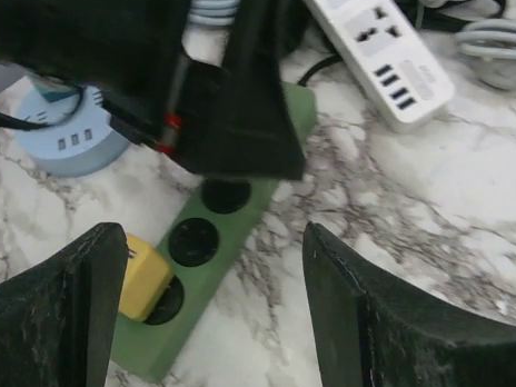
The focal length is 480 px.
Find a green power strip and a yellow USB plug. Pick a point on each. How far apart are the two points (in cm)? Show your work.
Green power strip: at (148, 345), depth: about 30.8 cm
Yellow USB plug: at (148, 275), depth: about 29.9 cm
Difference across the image: about 4.7 cm
Depth difference = 30.8 - 29.9 = 0.9 cm
Straight-line distance = sqrt(difference across the image^2 + depth difference^2) = sqrt(4.7^2 + 0.9^2) = 4.8 cm
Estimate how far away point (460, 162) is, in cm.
36.6
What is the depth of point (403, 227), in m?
0.35
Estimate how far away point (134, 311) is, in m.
0.30
